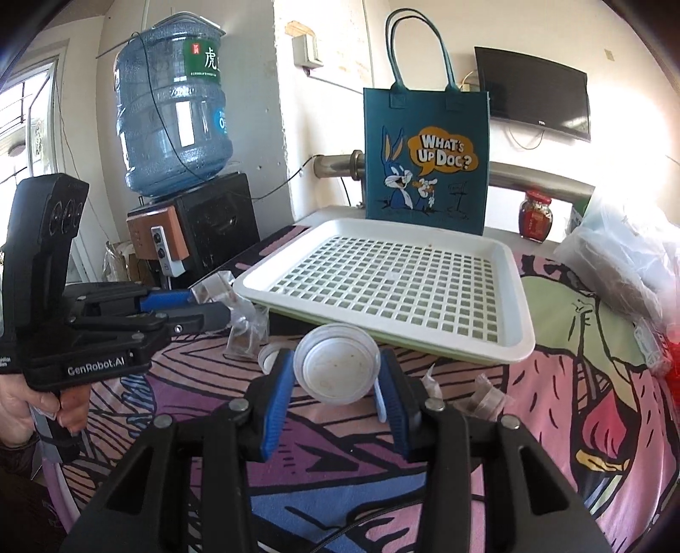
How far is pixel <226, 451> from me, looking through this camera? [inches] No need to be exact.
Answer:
The depth is 2in.
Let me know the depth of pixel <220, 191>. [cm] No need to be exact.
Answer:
That's 49cm.
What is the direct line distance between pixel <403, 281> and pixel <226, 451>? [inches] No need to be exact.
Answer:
It's about 11in.
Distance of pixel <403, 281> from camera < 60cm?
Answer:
yep
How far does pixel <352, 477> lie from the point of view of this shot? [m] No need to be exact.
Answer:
That's 0.14m.
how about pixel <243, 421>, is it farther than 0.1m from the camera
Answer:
nope
